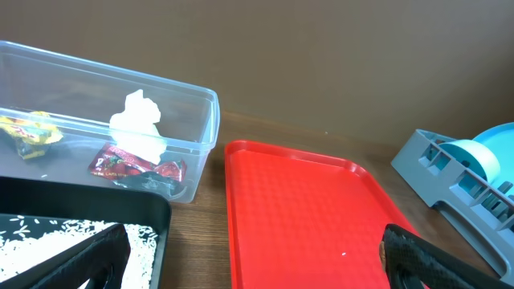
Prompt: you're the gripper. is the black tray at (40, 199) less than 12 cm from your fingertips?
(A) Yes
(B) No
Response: B

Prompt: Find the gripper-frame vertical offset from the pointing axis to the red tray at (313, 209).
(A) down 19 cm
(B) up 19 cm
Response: A

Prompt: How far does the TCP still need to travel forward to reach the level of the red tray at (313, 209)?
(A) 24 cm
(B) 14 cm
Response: A

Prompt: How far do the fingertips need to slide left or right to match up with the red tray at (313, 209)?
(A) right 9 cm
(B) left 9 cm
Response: A

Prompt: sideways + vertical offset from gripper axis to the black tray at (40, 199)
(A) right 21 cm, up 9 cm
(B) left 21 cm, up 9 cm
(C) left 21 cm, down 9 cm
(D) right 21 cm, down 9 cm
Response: C

